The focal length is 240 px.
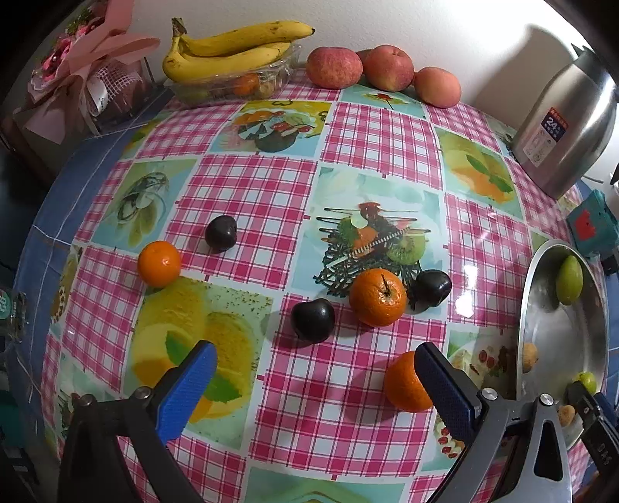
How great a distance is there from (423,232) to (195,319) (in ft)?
0.634

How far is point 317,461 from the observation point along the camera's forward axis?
12.5 cm

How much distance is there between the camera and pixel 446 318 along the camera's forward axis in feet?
0.520

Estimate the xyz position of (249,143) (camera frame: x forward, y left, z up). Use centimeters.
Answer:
(21.5, 6.7, 13.4)

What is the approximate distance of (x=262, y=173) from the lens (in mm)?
202

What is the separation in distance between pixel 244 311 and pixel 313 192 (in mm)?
112

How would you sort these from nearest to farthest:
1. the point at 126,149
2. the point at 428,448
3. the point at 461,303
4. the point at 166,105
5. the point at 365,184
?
the point at 428,448, the point at 461,303, the point at 365,184, the point at 126,149, the point at 166,105

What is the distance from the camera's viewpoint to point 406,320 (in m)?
0.159

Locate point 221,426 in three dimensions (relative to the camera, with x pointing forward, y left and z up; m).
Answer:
(0.132, 0.064, -0.108)

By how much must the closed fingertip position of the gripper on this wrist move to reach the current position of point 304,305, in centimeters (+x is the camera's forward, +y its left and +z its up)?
(1.2, 0.5, 1.5)

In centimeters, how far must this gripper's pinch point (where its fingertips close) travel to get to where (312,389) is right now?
4.5

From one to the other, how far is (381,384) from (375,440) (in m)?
0.043

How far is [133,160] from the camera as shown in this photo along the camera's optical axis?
0.222m

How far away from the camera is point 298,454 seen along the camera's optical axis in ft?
0.415

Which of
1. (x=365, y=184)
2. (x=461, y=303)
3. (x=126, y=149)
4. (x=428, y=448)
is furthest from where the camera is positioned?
(x=126, y=149)

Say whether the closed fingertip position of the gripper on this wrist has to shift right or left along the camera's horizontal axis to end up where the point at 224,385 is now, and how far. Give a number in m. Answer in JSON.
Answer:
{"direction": "left", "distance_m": 0.061}

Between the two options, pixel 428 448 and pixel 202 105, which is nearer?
pixel 428 448

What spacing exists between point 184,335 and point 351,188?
181 mm

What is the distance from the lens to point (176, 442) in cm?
12.3

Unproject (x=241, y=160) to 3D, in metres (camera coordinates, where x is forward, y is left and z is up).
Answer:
(0.208, 0.071, 0.110)

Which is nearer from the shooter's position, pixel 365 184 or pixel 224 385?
pixel 224 385

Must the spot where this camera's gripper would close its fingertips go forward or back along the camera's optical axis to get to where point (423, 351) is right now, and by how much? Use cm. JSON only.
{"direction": "back", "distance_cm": 3.5}

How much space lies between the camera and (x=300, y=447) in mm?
129

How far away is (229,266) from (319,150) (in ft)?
0.457

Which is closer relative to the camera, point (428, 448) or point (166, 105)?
point (428, 448)

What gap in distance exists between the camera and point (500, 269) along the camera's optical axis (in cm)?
17.1

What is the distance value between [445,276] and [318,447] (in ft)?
0.483
